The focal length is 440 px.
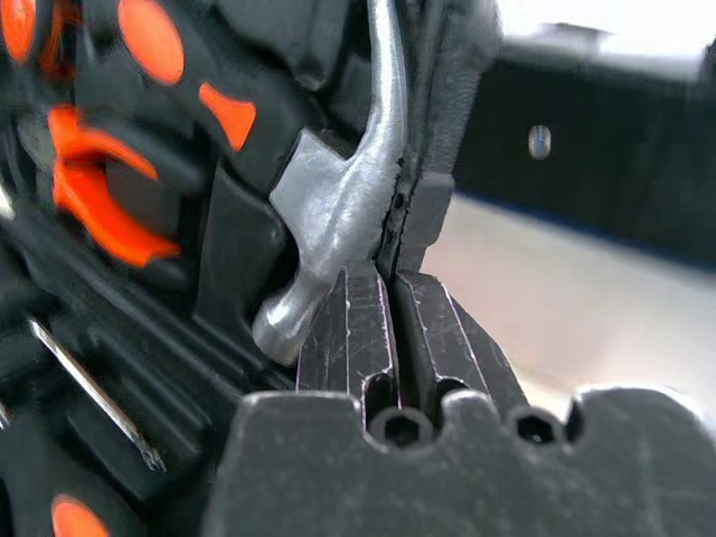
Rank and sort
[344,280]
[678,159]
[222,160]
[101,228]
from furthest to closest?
[678,159]
[101,228]
[222,160]
[344,280]

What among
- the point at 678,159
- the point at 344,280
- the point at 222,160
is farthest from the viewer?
the point at 678,159

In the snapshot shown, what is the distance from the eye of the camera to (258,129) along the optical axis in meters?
0.091

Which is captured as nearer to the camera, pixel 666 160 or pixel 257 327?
pixel 257 327

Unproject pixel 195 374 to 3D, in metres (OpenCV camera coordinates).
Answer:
(-0.041, 0.028, 0.114)

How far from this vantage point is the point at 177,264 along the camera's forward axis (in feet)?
0.395

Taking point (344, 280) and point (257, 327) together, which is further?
point (257, 327)

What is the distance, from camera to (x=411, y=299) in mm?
69

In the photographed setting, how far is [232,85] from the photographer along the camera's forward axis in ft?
0.300

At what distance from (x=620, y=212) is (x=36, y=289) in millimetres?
299

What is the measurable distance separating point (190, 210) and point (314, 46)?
0.053 m

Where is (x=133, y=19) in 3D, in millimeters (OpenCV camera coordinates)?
(-52, -58, 102)

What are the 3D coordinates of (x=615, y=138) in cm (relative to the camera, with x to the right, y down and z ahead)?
(15.1, -7.4, 25.3)

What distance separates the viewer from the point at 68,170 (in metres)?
0.133

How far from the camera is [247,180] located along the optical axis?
0.097 m

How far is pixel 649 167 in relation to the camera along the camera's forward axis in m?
0.250

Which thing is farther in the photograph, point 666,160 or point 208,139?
point 666,160

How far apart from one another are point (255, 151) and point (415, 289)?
0.046 metres

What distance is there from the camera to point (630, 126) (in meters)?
0.246

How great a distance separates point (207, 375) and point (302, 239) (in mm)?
47

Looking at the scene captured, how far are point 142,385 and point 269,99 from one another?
3.32 inches

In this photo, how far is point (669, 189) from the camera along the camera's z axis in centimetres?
24.9
